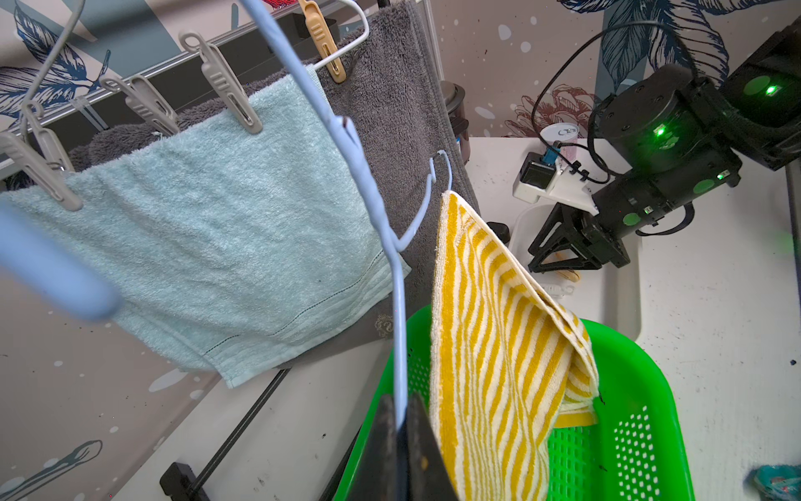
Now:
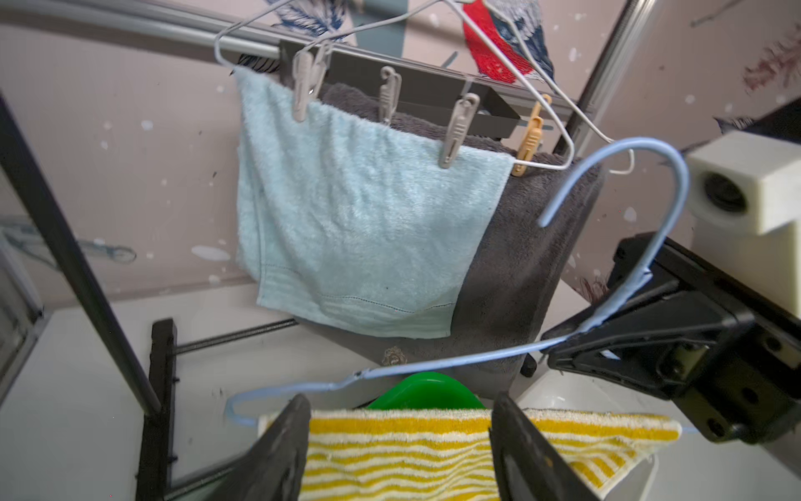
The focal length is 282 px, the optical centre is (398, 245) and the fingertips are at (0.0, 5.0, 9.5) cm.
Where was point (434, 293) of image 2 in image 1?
[359, 250]
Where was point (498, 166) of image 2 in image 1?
[302, 86]
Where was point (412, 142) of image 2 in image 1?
[200, 134]
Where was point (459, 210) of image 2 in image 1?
[309, 160]
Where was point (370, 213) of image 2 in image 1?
[235, 233]
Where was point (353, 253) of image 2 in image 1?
[259, 280]
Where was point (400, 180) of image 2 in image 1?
[230, 180]
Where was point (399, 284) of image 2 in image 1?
[326, 269]
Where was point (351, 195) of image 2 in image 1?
[201, 233]
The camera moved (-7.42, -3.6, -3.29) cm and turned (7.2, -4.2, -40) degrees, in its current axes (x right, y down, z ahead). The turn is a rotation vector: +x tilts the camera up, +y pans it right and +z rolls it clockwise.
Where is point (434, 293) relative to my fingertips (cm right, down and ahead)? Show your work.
Same point in image 1: (359, 250)
Lens distortion: small
Corrected for the turn = (359, 250) rotated by (-7.2, 4.2, 40) degrees = (372, 263)
Shift in x = 372 − 434 = -62 px
Pixels from centre = 372 − 398 = -26 px
Depth = (focal length × move right − pixels from centre × move ahead) / shift = (282 × (-7.42) − (-26) × (-3.29)) / (-62) = (-2092.44 − 85.54) / (-62) = -2177.98 / (-62) = 35.1 cm
Right of the camera ≈ 4.4 cm
Down from the camera ≈ 5.7 cm
From the fingertips = (right, down, depth) − fingertips = (4.4, 5.7, 35.1) − (0.0, 5.0, 9.5) = (4.4, 0.7, 25.6) cm
Between the fingers? no
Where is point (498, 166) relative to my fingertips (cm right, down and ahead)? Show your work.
Same point in image 1: (302, 86)
Lens distortion: small, but non-square pixels can throw off triangulation
Depth ≈ 27.6 cm
Right of the camera ≈ 9.7 cm
Down from the camera ≈ -7.2 cm
From the fingertips = (right, down, depth) − fingertips = (9.7, -7.2, 27.6) − (0.0, 5.0, 9.5) = (9.7, -12.2, 18.1) cm
Between the fingers? no
